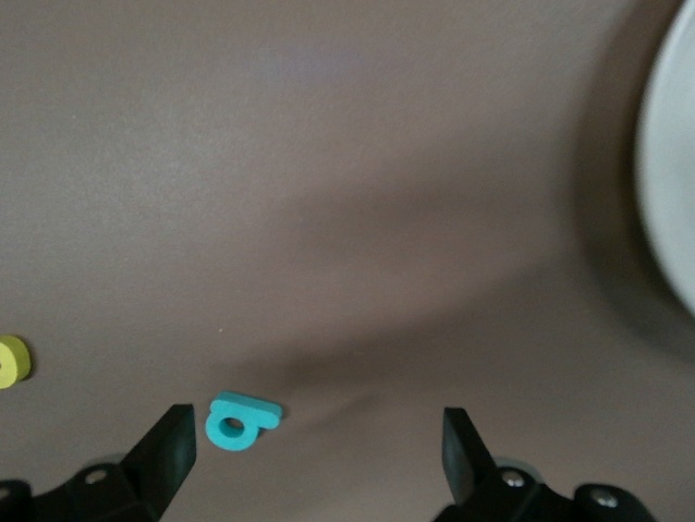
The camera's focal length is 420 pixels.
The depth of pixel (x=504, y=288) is 18.7 cm.
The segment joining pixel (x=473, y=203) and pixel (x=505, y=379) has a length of 8.4 cm.
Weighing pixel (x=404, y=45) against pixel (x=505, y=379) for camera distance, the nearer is pixel (x=404, y=45).
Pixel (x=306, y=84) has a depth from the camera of 17.2 cm.
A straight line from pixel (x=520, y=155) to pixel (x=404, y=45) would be 6.6 cm long.
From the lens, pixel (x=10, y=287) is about 18.9 cm away.
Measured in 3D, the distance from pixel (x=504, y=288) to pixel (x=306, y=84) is 12.2 cm.
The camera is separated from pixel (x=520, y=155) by 17.6 cm.
